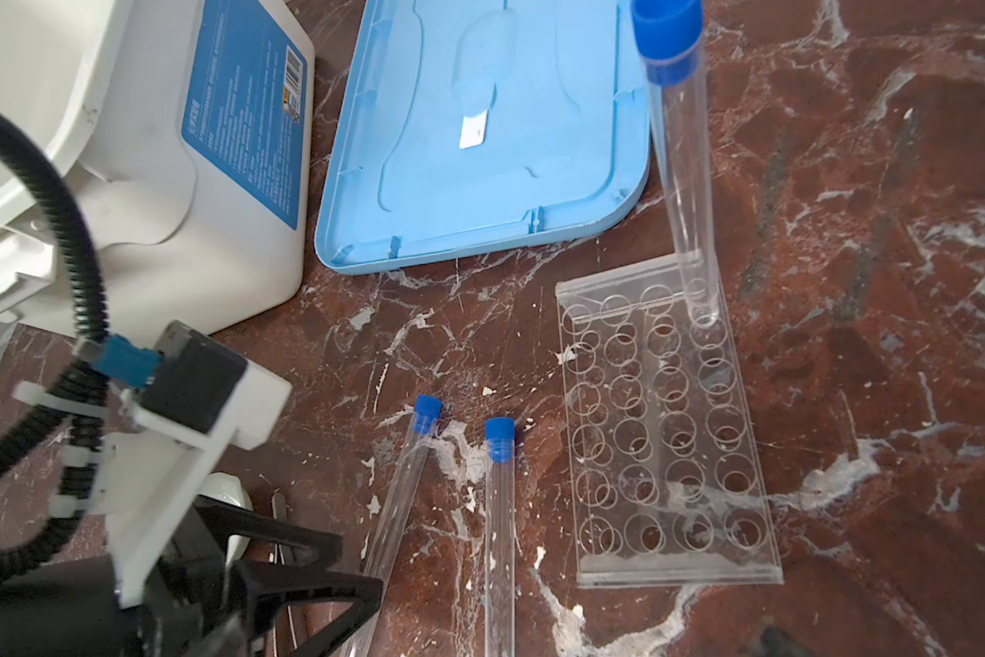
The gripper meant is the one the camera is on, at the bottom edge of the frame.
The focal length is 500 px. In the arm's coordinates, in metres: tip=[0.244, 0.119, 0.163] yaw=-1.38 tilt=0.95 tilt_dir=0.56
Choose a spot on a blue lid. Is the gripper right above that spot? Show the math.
Blue lid: pixel (666, 9)
Where the gripper would land: (643, 612)
Error right in the image ~ 0.051 m
Error up in the image ~ 0.125 m
Image right, in the arm's axes = (cos(yaw), sin(yaw)) = (cos(-1.38), sin(-1.38)) = (0.190, -0.982)
Image up, in the arm's axes = (-sin(yaw), cos(yaw)) = (0.982, 0.190)
Move = error right * image right + error up * image up = 0.051 * (0.190, -0.982) + 0.125 * (0.982, 0.190) = (0.132, -0.026) m
Target = tip + move = (0.244, 0.119) + (0.132, -0.026) = (0.376, 0.093) m
Length of the move = sqrt(0.132**2 + (-0.026)**2) = 0.135 m
Lined up (within 0.02 m)? 0.135 >= 0.02, so no
